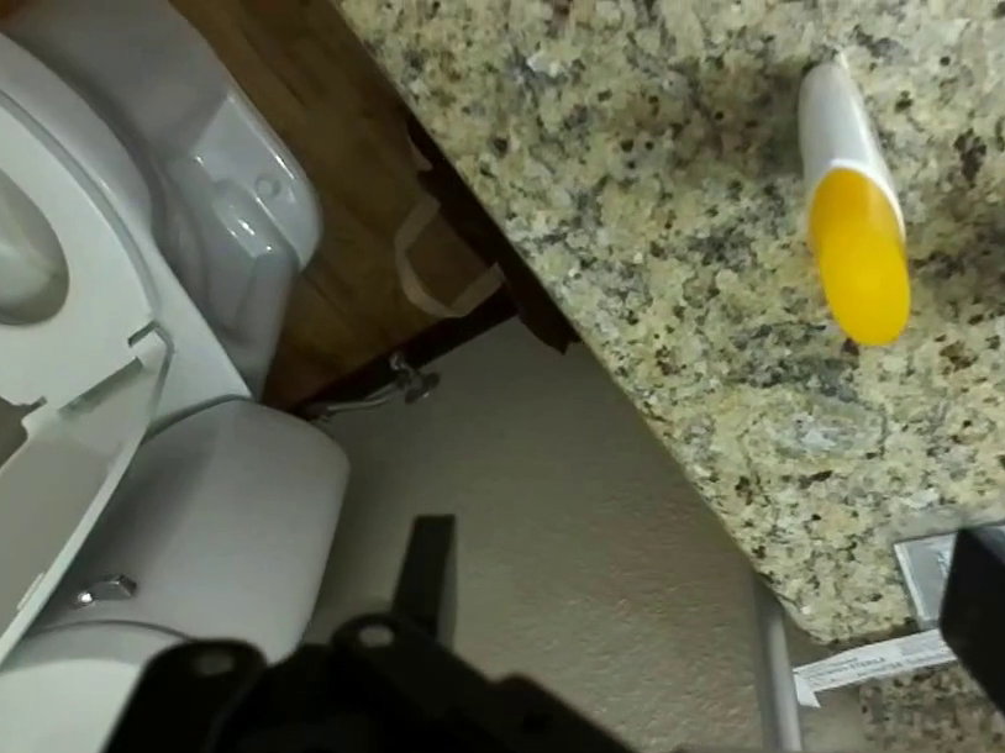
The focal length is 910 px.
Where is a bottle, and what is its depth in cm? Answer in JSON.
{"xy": [851, 204], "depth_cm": 22.0}
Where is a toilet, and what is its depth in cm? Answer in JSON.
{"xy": [122, 372], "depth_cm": 107.6}
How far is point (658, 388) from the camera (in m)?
0.39
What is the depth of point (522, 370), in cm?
118.9
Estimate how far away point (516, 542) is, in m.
0.89
